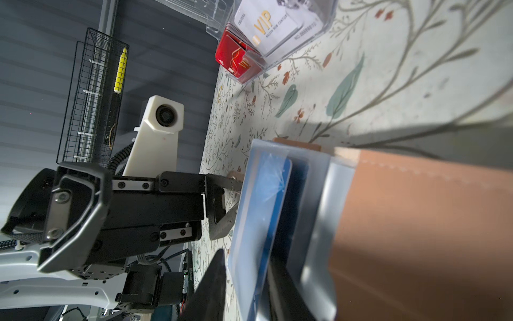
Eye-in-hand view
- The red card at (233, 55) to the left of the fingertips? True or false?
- true
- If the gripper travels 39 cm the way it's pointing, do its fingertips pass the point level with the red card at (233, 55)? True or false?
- true
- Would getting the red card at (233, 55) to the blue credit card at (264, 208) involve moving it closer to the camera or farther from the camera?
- closer
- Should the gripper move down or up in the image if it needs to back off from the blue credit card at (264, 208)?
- down
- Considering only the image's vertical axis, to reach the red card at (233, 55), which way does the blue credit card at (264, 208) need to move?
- up
